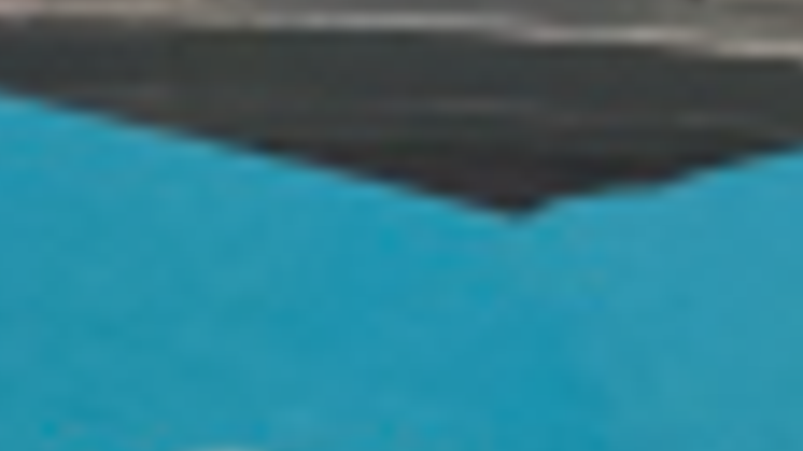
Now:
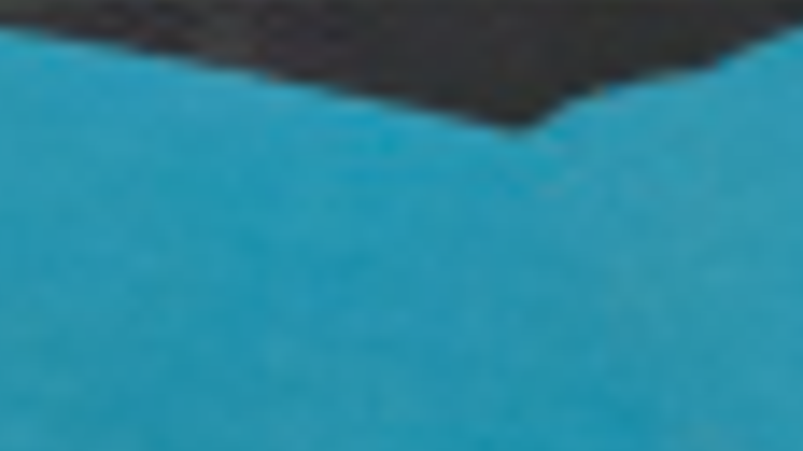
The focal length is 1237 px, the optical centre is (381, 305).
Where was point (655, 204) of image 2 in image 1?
[596, 256]
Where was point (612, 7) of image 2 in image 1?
[613, 162]
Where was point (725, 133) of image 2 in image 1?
[654, 222]
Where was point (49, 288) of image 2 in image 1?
[208, 273]
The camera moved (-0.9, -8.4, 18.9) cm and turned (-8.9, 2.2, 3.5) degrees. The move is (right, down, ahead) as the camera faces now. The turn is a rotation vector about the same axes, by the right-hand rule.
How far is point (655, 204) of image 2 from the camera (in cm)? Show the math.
Match in image 1: (596, 256)
Lens distortion: small
With the camera's turn undone = (596, 256) rotated by (8.9, -2.2, -3.5) degrees = (542, 50)
Shift in y = 50 − 204 = -154 px
Pixels from centre = 50 − 305 = -255 px
Depth = (focal length × move down − pixels from centre × move ahead) ÷ shift = (1237 × (-8.4) − (-255) × 18.9) ÷ (-154) = (-10390.8 − (-4819.5)) ÷ (-154) = -5571.3 ÷ (-154) = 36.2 cm
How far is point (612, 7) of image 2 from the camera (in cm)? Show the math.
Match in image 1: (613, 162)
Lens distortion: too large to triangulate
Depth ≈ 72.7 cm
